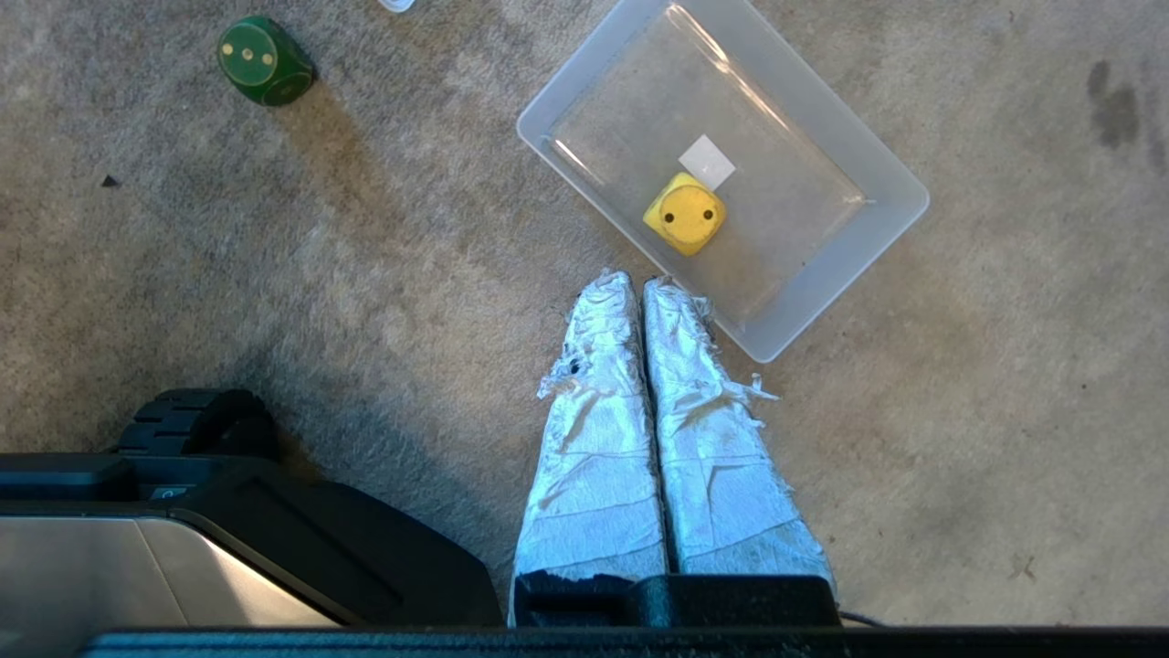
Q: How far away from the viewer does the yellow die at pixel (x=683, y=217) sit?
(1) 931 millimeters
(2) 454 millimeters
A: 2
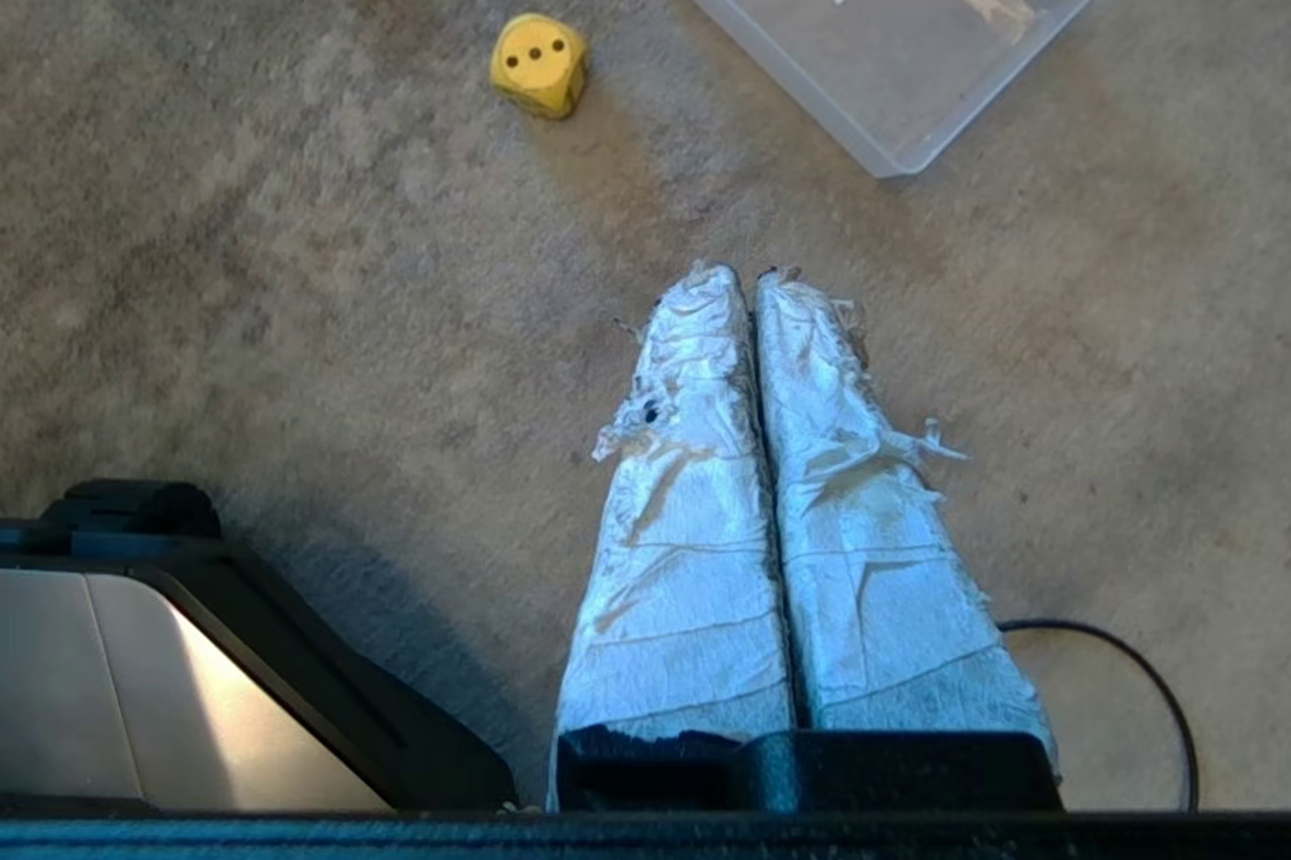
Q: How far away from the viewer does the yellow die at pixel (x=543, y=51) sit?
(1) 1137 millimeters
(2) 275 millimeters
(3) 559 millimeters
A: 3
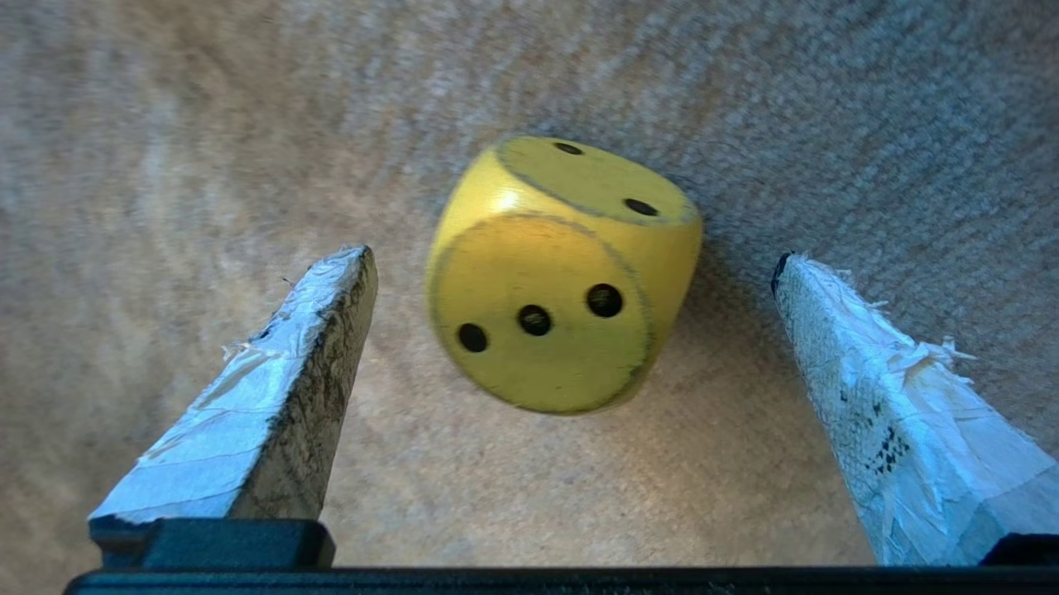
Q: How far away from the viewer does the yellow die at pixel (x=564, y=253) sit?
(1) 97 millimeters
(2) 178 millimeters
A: 1
